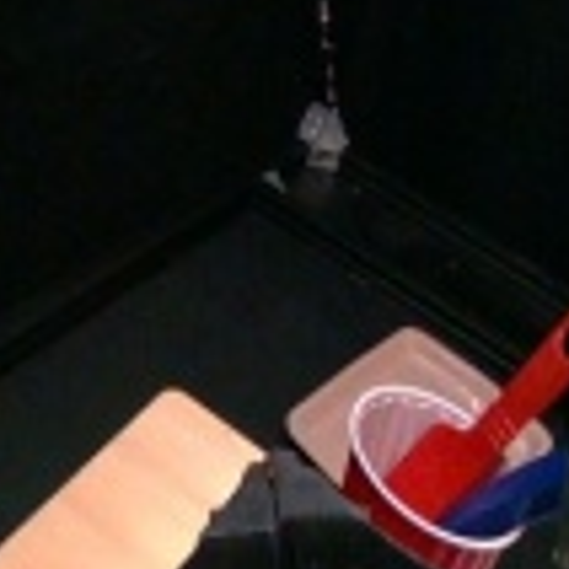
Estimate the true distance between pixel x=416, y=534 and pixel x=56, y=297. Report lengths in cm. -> ~30.4 cm
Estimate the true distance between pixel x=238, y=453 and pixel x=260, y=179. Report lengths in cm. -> ~45.8 cm
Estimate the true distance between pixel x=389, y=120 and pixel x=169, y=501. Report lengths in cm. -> ~63.0 cm
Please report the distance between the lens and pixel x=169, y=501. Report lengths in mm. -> ~344 mm
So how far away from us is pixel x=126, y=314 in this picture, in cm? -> ~62.0 cm
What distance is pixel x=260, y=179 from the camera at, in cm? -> ~81.6 cm
